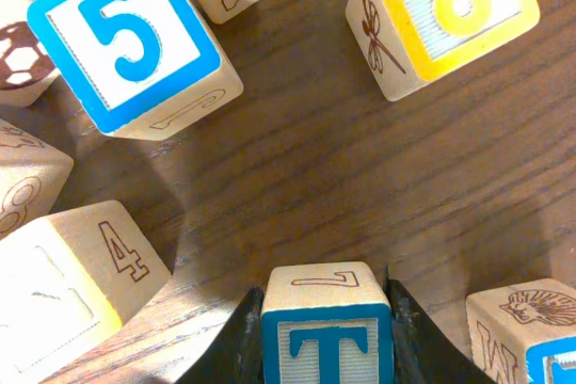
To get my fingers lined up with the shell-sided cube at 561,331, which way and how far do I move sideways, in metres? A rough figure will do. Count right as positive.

+0.06

